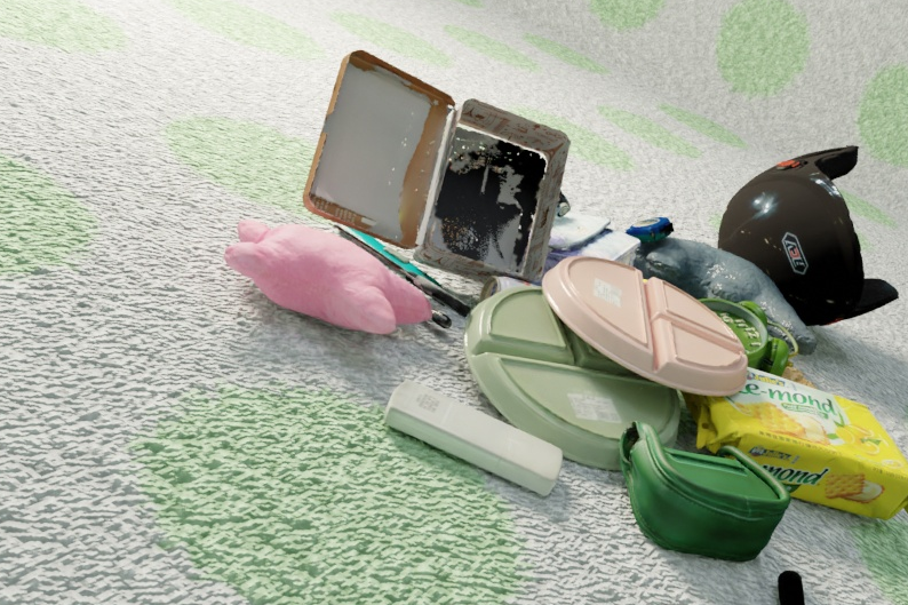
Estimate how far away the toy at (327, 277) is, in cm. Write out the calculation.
Edge pixels: (230, 244), (429, 319)
Physical size across the line of sight ≈ 19.3 cm
Apparent size = √((429 − 230)² + (319 − 244)²) = 213 px
Focal length ≈ 1050 px
Distance = focal length × physical size ÷ apparent size = 1050 × 19.3 ÷ 213 = 95.1 cm
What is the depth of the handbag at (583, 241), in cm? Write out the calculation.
Edge pixels: (545, 257), (638, 242)
Physical size across the line of sight ≈ 11.4 cm
Apparent size = √((638 − 545)² + (257 − 242)²) = 94 px
Distance = focal length × physical size ÷ apparent size = 1050 × 11.4 ÷ 94 = 127.3 cm
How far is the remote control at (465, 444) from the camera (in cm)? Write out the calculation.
Edge pixels: (388, 399), (558, 476)
Physical size across the line of sight ≈ 15.2 cm
Apparent size = √((558 − 388)² + (476 − 399)²) = 187 px
Distance = focal length × physical size ÷ apparent size = 1050 × 15.2 ÷ 187 = 85.3 cm
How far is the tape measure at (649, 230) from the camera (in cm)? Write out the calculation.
Edge pixels: (626, 234), (671, 222)
Physical size across the line of sight ≈ 6.1 cm
Apparent size = √((671 − 626)² + (234 − 222)²) = 47 px
Distance = focal length × physical size ÷ apparent size = 1050 × 6.1 ÷ 47 = 136.3 cm
